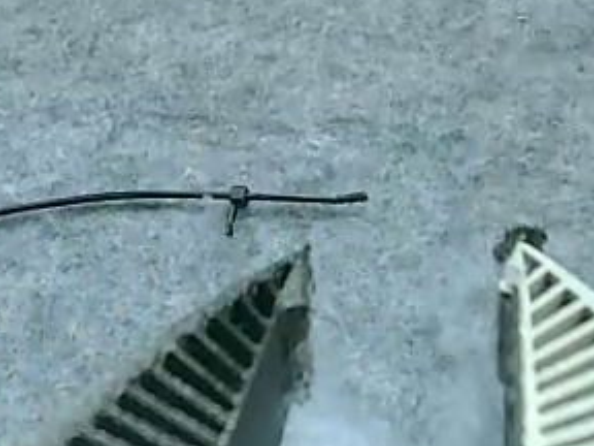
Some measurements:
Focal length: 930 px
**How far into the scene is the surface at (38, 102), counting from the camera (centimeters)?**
28.4 centimeters

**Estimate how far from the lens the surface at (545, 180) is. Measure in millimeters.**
234 millimeters

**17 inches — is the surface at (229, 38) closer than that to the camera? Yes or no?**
yes

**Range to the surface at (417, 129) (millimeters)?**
249 millimeters

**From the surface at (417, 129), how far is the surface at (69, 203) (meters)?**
0.100 meters

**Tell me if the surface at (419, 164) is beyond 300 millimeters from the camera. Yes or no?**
no

